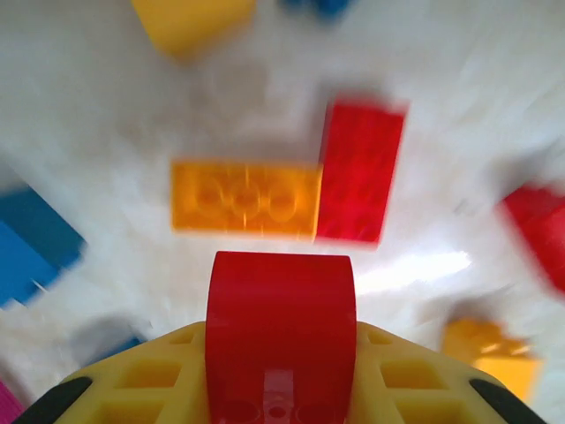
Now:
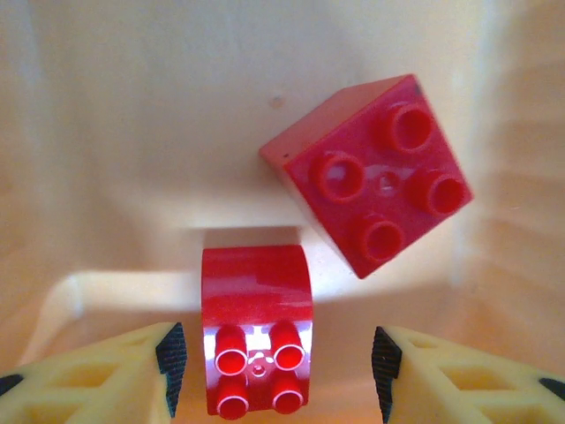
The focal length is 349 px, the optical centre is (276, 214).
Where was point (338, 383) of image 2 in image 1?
out of view
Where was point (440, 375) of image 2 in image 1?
on the gripper
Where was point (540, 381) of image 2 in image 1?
on the gripper
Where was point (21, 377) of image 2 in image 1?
on the gripper
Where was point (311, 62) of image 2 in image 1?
out of view
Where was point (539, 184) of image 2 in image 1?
out of view
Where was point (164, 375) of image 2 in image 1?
on the gripper
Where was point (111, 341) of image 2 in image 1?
on the gripper
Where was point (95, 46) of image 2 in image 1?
out of view
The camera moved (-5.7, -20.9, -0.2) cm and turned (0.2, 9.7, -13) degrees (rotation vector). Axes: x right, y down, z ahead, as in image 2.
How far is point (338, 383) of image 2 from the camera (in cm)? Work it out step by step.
In image 1: out of view, so can't triangulate
Depth ≈ 13.1 cm
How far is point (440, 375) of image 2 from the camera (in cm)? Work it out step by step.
In image 1: it moves with the camera, so can't triangulate
Depth ≈ 6.5 cm
